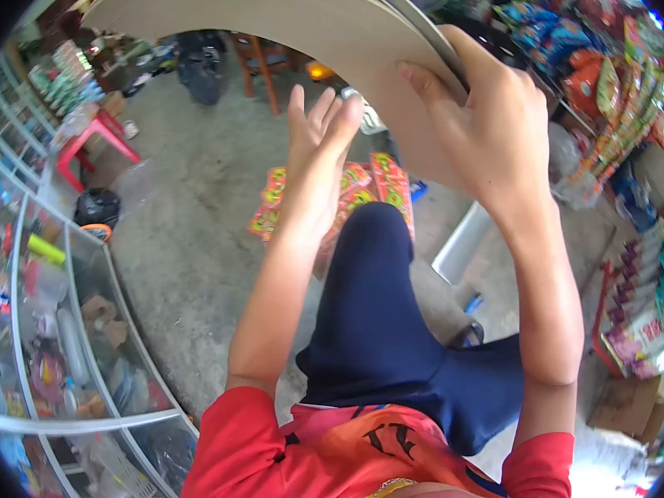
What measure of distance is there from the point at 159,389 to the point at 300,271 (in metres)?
0.829

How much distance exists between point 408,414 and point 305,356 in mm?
219

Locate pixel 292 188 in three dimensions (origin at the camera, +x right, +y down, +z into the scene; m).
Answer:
(-0.034, -0.051, 0.211)

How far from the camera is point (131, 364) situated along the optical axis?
2.055 ft

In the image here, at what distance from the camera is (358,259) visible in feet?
1.375

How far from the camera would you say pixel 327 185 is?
0.205 metres

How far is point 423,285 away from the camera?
0.835 metres

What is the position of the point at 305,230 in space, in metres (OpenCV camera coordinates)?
(-0.023, -0.017, 0.227)

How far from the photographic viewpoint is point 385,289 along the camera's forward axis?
40.6cm

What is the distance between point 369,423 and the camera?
33.3cm

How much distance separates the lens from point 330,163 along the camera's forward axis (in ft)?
0.626

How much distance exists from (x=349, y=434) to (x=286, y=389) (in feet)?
1.674

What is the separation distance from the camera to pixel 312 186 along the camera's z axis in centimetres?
20.1

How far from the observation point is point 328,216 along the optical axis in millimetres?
246

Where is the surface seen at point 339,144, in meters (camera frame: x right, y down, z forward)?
(0.005, -0.076, 0.176)
